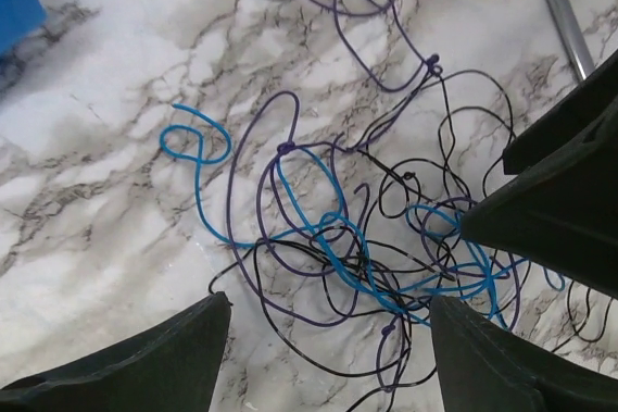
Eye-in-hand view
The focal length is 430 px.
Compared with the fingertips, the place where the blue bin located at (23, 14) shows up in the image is higher.
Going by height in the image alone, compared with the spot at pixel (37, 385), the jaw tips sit higher.
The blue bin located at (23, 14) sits 172 millimetres from the gripper's fingertips.
